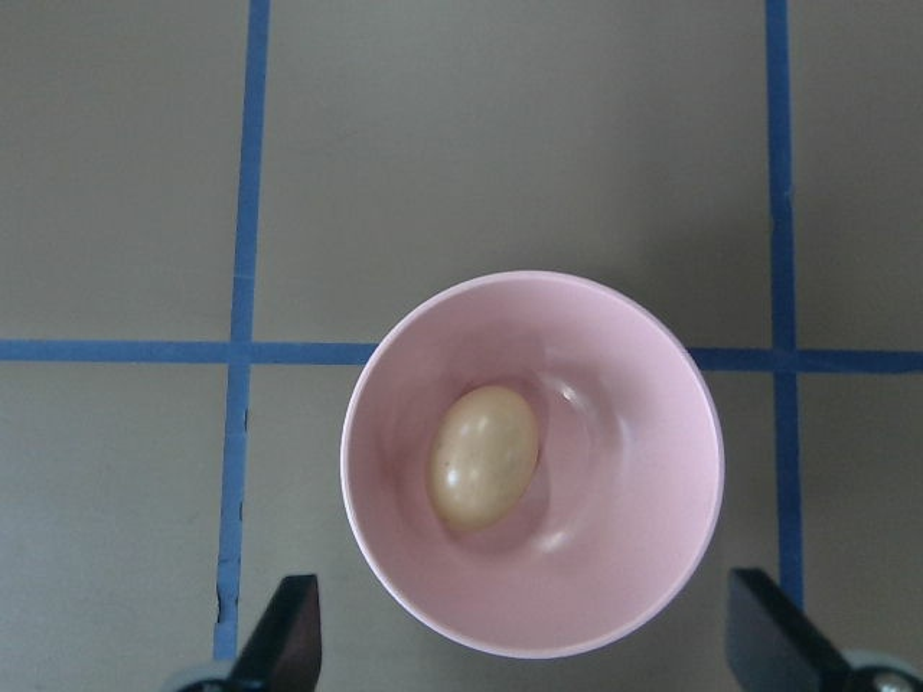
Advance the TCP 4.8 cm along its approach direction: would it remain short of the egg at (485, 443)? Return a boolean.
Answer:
True
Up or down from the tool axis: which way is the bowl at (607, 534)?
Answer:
Down.
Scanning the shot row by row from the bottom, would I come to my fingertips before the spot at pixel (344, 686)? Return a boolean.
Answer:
False.
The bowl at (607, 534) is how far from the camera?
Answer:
27 cm.
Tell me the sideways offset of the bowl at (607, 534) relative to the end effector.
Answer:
Right 4 cm.
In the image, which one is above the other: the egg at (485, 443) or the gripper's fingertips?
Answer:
The egg at (485, 443).
